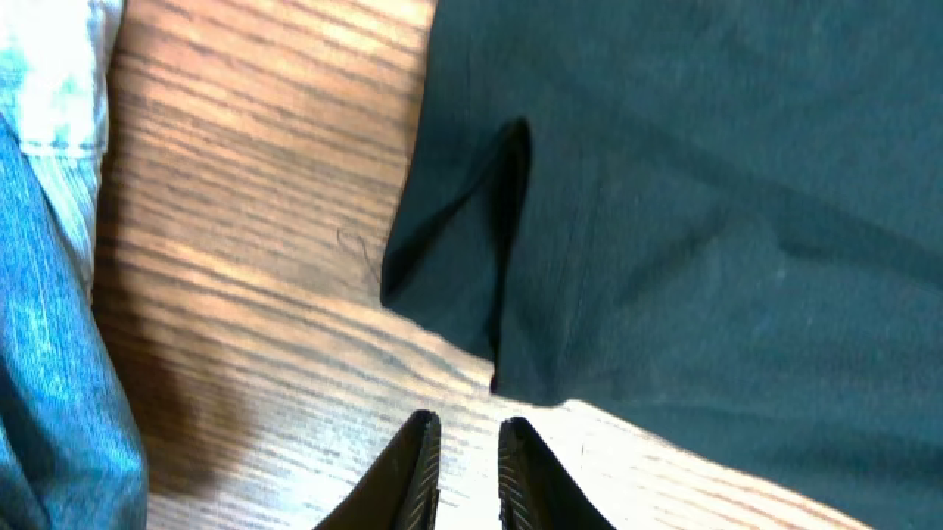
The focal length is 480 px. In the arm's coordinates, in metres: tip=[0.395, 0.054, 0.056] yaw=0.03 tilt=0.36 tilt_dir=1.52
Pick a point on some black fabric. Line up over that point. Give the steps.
Black fabric: pixel (666, 237)
Spot straight below the gripper: (464, 349)
Offset right in the picture ≈ 0.065 m
Offset up in the picture ≈ 0.037 m
Picture right, in the arm's axes = (cos(yaw), sin(yaw)) = (cos(0.03), sin(0.03)) = (1.000, 0.030)
Picture up, in the arm's axes = (-sin(yaw), cos(yaw)) = (-0.030, 1.000)
Move = offset right * picture right + offset up * picture up = 0.065 * (1.000, 0.030) + 0.037 * (-0.030, 1.000) = (0.064, 0.039) m
Goal = tip + move = (0.395, 0.054) + (0.064, 0.039) = (0.459, 0.093) m
Length of the move = sqrt(0.064^2 + 0.039^2) = 0.075 m
Lined up to begin with (within 0.02 m)? 0.075 >= 0.02, so no
